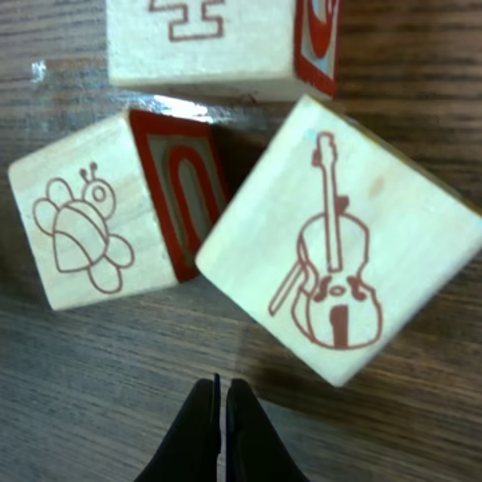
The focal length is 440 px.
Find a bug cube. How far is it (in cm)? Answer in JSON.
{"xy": [121, 193], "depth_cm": 7.1}
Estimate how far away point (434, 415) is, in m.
0.086
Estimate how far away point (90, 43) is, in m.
0.104
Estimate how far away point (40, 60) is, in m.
0.111
